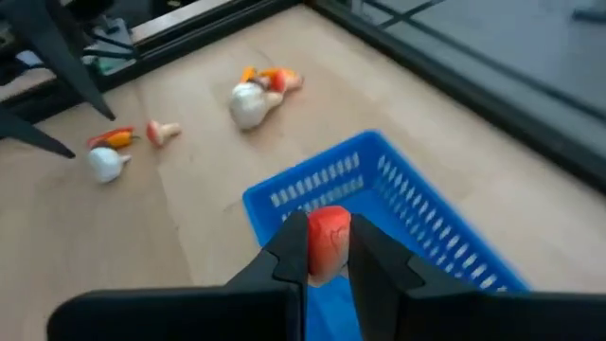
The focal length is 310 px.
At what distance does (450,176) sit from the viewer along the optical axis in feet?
0.86

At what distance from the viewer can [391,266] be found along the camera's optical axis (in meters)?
0.07

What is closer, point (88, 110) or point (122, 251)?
point (122, 251)

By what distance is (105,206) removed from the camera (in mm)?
315

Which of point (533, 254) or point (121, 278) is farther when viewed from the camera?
point (121, 278)

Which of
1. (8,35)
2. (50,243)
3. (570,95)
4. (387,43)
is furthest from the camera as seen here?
(570,95)

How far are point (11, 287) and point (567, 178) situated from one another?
0.49 meters

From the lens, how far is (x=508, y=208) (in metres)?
0.23

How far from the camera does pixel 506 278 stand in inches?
6.17

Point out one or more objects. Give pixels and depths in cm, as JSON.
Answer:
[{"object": "blue basket", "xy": [398, 205], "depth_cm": 23.4}]

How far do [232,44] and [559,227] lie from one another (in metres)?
0.46

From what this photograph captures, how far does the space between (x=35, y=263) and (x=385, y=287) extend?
0.36 metres

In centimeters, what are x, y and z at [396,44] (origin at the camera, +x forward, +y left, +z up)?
(36.3, -10.8, 15.2)

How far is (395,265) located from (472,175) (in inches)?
8.91

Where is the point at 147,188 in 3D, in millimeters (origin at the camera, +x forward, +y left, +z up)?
(320, 166, -17)

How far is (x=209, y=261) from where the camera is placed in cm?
25.5

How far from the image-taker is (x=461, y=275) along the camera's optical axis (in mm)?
189

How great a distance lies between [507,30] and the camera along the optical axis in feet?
5.62
